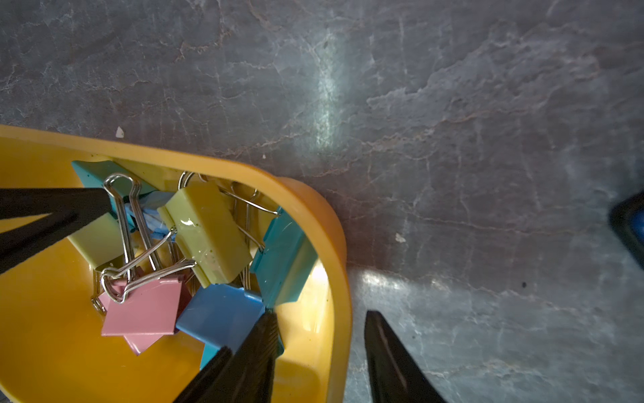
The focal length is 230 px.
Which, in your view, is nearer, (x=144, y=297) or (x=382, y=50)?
(x=382, y=50)

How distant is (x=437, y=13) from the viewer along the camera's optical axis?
0.11m

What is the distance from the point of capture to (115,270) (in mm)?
145

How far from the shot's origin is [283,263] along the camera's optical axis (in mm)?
118

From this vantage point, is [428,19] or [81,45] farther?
[81,45]

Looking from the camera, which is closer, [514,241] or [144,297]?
[514,241]

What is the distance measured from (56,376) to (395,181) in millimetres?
264

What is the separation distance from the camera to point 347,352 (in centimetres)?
7.6

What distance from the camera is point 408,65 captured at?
0.384ft

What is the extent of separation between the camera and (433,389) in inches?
2.41

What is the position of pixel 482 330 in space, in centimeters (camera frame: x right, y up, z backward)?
(9.1, -6.8, -12.4)

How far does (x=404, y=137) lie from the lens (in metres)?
0.12

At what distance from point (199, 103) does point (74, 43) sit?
0.13m

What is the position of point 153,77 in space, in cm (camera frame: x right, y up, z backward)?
(-11.9, 8.2, -16.3)

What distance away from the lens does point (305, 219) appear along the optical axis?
72 millimetres

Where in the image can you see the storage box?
[340,244]

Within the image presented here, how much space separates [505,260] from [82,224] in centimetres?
22.3

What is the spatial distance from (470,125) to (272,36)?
0.394ft
